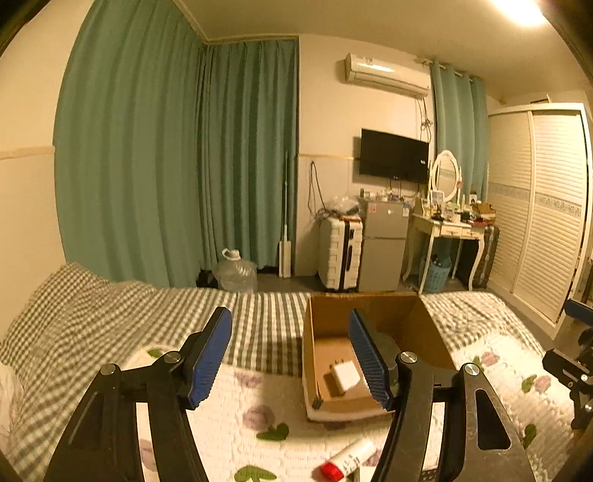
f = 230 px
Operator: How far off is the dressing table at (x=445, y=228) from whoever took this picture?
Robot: 172 cm
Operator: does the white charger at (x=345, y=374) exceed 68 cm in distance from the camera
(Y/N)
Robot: N
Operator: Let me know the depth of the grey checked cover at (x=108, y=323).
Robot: 36 cm
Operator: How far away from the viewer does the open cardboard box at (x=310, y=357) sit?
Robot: 29 cm
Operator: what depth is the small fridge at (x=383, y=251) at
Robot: 184 cm
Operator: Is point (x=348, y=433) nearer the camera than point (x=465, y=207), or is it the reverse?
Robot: point (x=348, y=433)
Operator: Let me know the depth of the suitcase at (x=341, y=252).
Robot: 180 cm
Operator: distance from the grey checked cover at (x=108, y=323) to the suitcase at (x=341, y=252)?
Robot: 162 cm
